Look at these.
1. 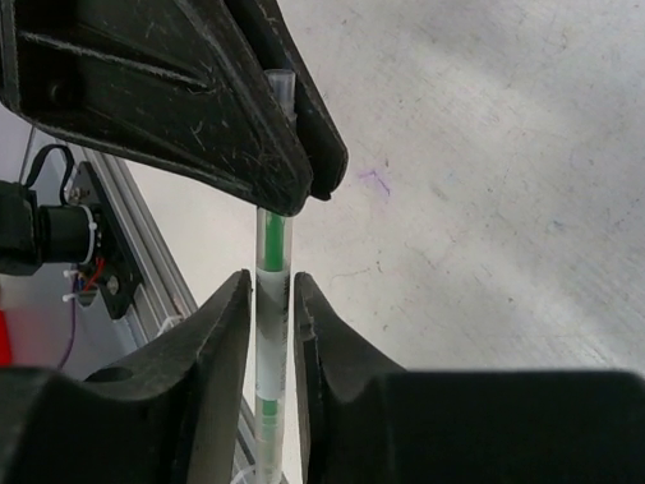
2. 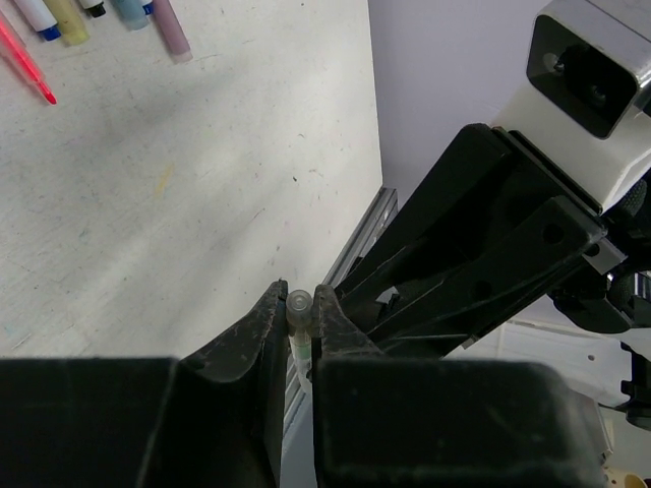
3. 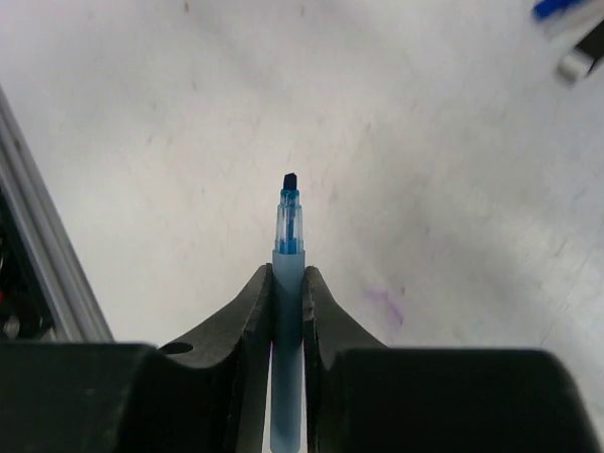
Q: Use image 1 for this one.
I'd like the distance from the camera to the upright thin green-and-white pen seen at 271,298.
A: The upright thin green-and-white pen seen at 271,298 sits about 13.8cm away.
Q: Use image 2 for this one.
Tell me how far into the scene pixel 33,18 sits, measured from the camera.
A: The depth is 17.2cm.
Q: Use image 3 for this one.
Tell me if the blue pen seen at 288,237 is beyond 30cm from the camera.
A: no
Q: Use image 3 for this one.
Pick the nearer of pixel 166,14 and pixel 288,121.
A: Pixel 288,121, it seems.
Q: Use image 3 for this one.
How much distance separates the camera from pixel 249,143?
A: Its depth is about 26.7cm.
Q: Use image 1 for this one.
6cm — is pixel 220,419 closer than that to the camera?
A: no
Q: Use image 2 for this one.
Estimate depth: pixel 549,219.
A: Its depth is about 13.9cm.
